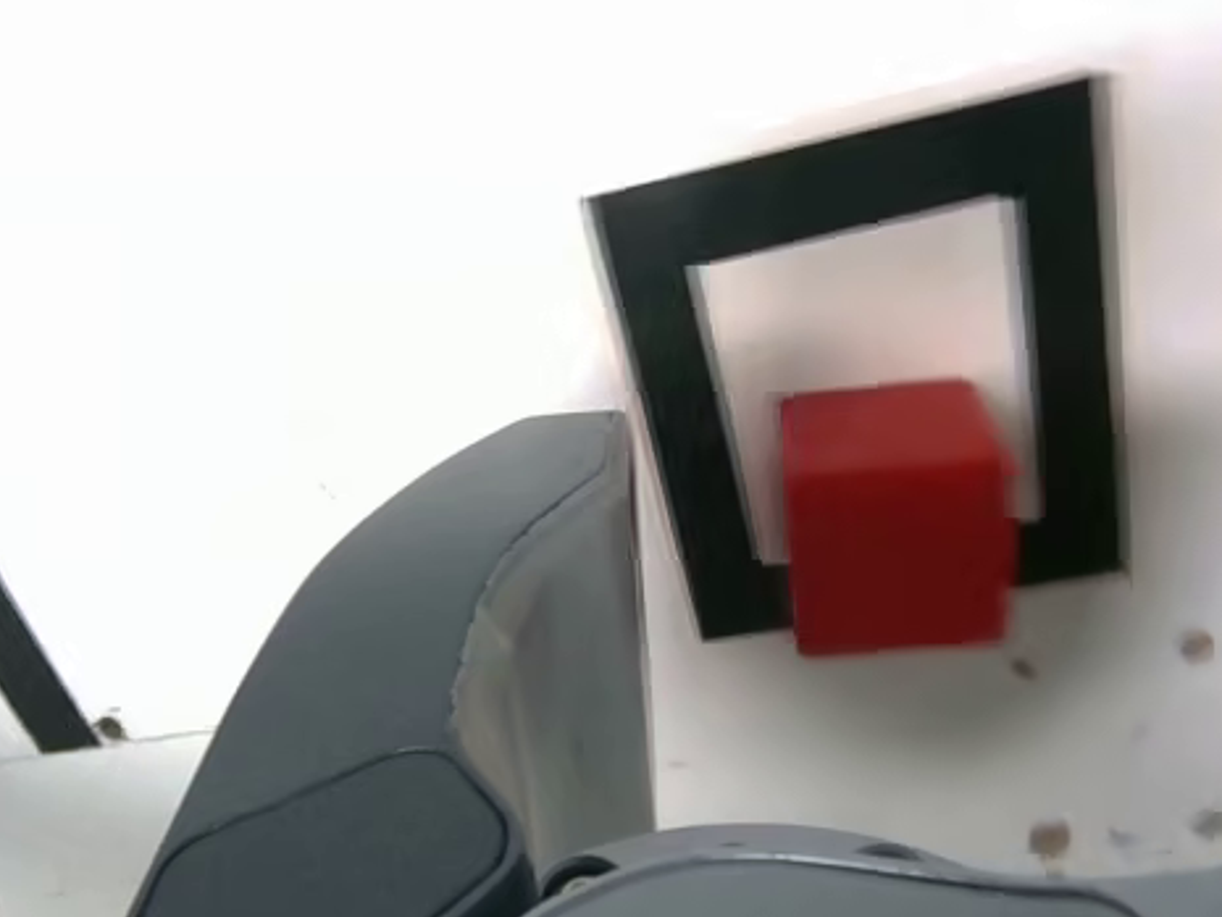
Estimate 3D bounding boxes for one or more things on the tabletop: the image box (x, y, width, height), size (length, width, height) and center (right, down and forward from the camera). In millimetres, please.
red cube: [781, 381, 236, 273], [43, 41, 37], [56, 10, 205] mm

